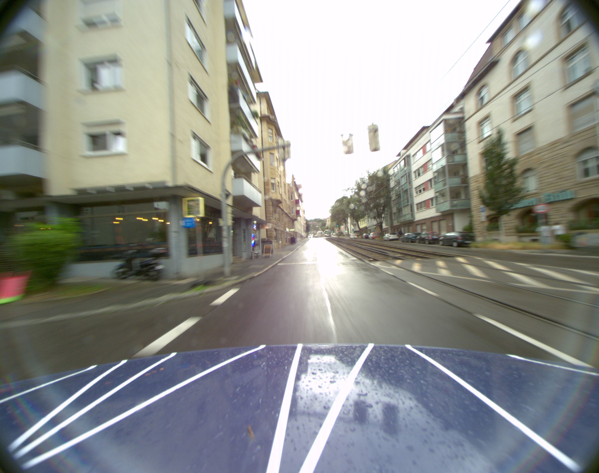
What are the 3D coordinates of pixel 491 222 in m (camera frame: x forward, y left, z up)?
(21.72, -19.73, 1.63)

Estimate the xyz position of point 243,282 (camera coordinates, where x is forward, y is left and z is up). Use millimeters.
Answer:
(8223, 2215, -1714)

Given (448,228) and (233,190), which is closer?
(233,190)

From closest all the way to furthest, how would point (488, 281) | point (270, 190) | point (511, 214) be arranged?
point (488, 281) → point (511, 214) → point (270, 190)

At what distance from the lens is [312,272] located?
11.2 meters

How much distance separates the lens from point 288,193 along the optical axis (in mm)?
45508

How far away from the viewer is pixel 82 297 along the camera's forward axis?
239 inches

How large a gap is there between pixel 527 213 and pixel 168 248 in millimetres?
26569

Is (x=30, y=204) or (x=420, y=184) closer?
(x=30, y=204)

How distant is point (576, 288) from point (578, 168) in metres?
15.3

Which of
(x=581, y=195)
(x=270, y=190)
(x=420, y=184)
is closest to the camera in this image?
(x=581, y=195)

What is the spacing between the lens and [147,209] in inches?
417

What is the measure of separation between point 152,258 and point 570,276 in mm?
14264

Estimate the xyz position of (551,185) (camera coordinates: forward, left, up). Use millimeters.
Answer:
(15529, -18530, 3931)

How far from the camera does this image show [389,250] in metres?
23.0

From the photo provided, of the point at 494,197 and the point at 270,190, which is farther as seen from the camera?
the point at 270,190

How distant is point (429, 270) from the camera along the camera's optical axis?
9414 millimetres

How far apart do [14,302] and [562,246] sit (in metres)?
23.7

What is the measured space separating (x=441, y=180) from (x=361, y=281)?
2890cm

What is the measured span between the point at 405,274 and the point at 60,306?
1126 centimetres

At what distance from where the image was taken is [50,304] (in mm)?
5581

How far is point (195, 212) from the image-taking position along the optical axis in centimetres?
684

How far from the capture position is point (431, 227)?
32.3 meters
